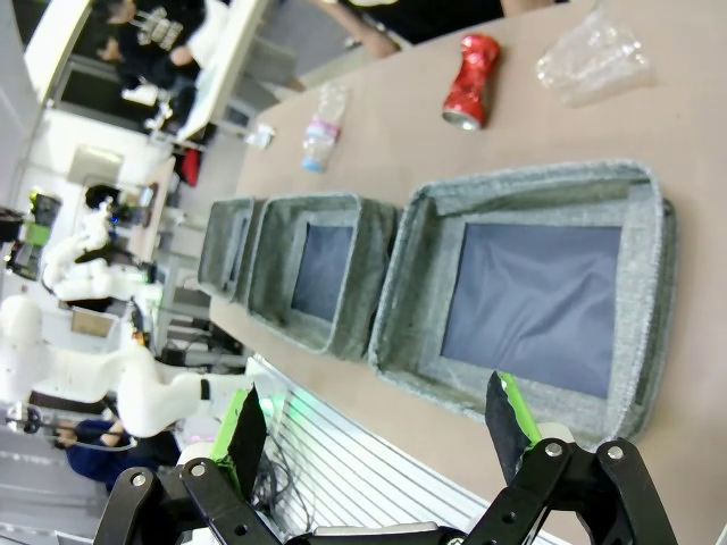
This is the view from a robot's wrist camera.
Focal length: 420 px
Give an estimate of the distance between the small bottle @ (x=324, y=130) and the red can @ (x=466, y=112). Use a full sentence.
The distance separating the small bottle @ (x=324, y=130) and the red can @ (x=466, y=112) is roughly 13.4 inches.

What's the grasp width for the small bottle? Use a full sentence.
The breadth of the small bottle is about 2.2 inches.

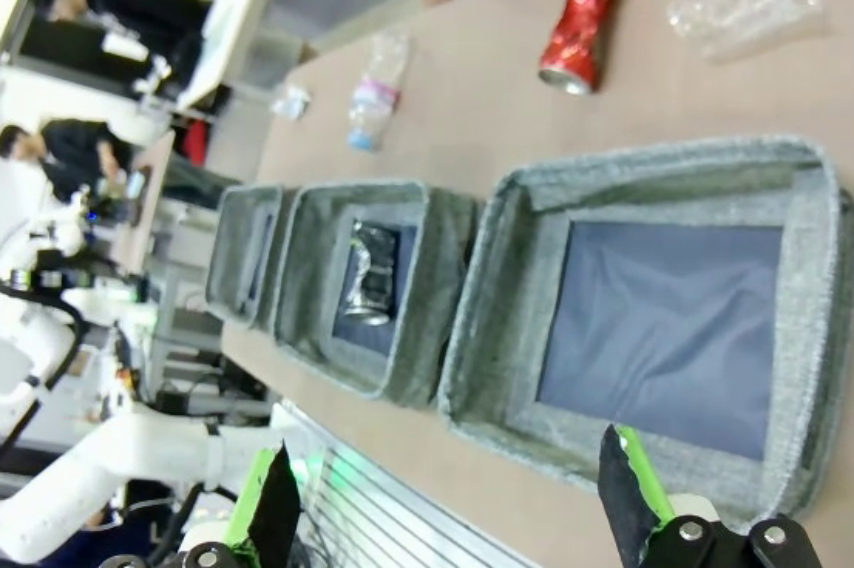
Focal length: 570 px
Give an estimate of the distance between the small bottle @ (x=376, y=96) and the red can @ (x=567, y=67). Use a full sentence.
The distance separating the small bottle @ (x=376, y=96) and the red can @ (x=567, y=67) is roughly 13.2 inches.

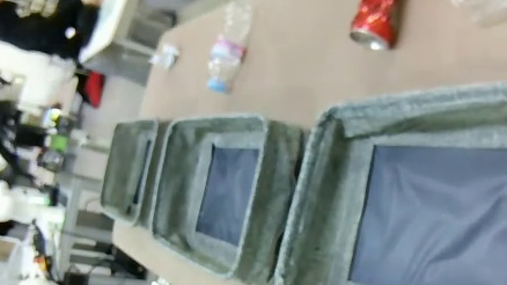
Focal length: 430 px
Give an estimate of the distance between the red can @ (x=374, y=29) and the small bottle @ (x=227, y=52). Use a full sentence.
The distance separating the red can @ (x=374, y=29) and the small bottle @ (x=227, y=52) is roughly 13.4 inches.

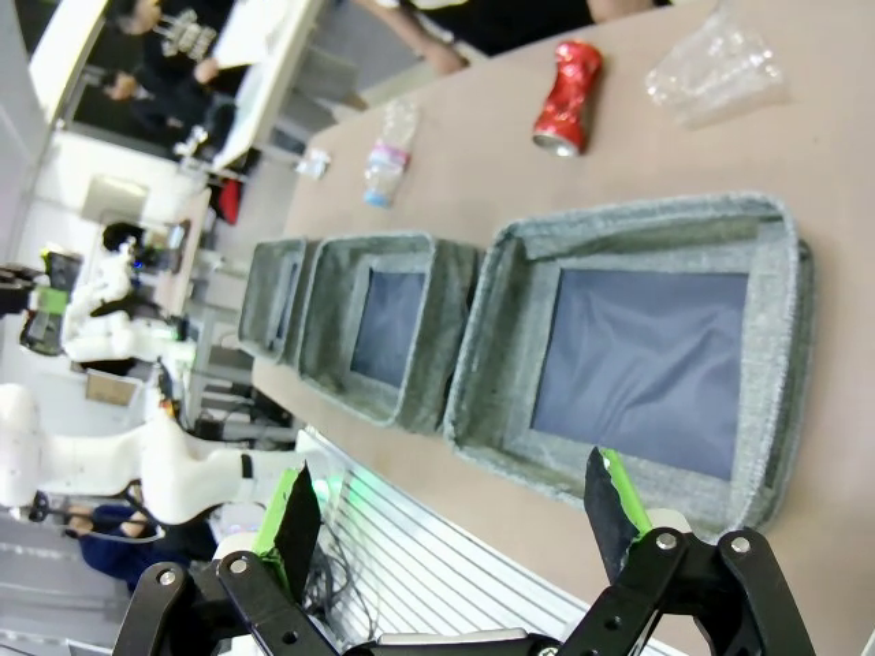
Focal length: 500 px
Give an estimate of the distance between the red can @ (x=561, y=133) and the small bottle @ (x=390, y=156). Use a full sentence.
The distance separating the red can @ (x=561, y=133) and the small bottle @ (x=390, y=156) is roughly 13.4 inches.

